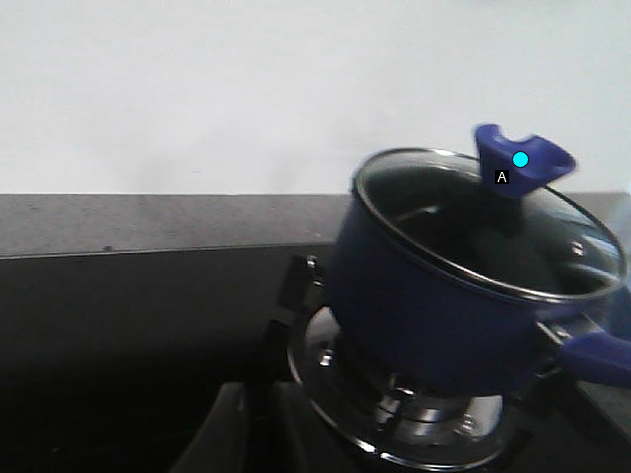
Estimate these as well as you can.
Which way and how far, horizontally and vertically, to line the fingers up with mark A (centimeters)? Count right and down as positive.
(15.0, -0.9)
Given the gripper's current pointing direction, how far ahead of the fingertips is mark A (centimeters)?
23.3
